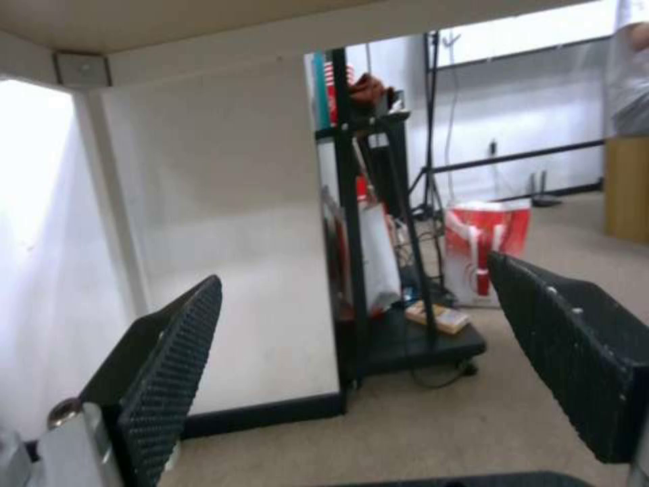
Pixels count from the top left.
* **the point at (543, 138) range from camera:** 282.1 centimetres
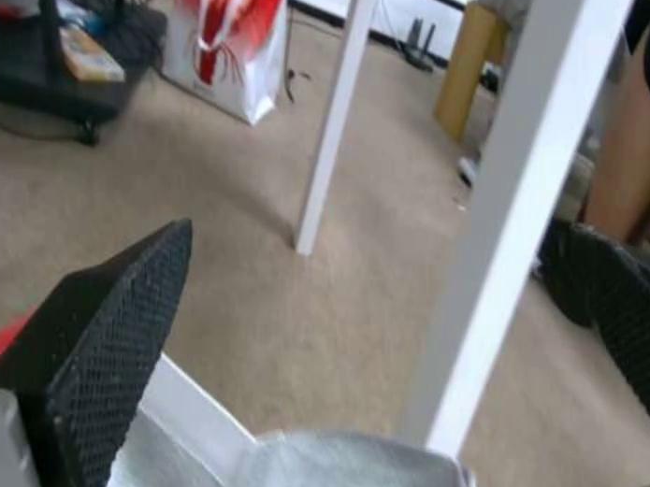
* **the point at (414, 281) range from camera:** 94.9 centimetres
